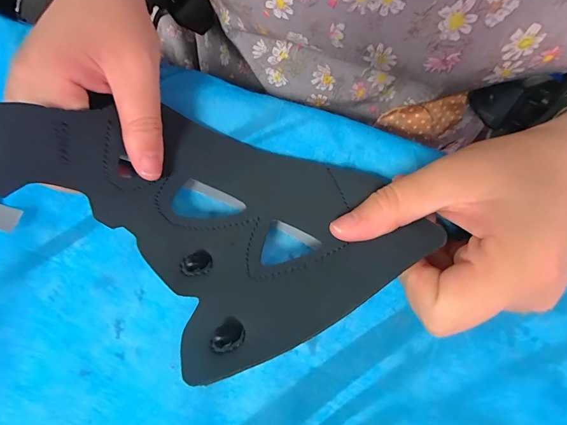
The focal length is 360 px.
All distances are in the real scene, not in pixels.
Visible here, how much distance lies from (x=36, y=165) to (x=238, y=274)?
106 mm

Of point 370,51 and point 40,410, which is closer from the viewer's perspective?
point 40,410

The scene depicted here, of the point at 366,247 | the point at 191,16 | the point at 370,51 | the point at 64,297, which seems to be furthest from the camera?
the point at 191,16

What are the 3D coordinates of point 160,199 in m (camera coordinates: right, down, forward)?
(-0.067, -0.007, 0.191)

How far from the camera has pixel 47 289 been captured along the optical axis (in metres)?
0.192

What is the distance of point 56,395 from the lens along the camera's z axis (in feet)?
0.585

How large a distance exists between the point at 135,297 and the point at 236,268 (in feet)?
0.203

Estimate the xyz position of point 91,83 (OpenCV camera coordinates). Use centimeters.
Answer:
(-9.8, -6.6, 17.6)

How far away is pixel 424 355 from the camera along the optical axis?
18.8 centimetres

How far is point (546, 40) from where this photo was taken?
0.191m

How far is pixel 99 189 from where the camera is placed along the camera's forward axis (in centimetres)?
17.8

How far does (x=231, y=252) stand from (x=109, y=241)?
0.073 m

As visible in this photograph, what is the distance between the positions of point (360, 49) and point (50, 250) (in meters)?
0.217

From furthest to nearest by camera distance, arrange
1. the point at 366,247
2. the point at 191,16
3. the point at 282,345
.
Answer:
the point at 191,16
the point at 366,247
the point at 282,345

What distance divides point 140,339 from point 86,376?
3.2 cm

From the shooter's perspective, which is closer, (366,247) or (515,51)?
(366,247)

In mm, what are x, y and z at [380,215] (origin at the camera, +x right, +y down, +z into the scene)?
(44, 1, 165)

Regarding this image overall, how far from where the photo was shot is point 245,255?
181 millimetres

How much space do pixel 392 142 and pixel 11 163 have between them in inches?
7.87

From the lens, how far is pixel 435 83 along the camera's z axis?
22.1 centimetres

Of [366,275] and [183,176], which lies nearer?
[366,275]

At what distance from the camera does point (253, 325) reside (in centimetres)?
15.8

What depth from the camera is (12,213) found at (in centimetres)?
19.1
